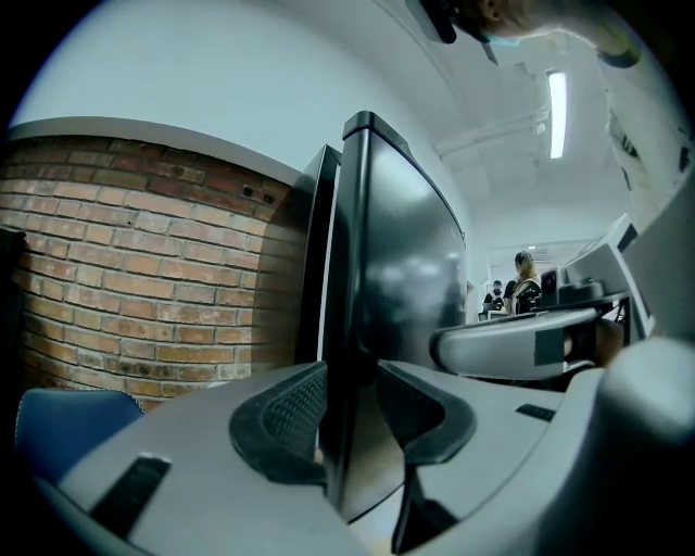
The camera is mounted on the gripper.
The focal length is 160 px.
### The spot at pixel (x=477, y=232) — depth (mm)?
2430 mm

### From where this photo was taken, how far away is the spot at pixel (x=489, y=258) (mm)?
2352 mm

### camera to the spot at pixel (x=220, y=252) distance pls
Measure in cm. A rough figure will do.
42 cm

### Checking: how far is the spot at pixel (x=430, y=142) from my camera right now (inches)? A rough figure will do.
54 in

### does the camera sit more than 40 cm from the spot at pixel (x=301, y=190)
No

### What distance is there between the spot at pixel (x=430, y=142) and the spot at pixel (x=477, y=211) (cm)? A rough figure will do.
175 cm

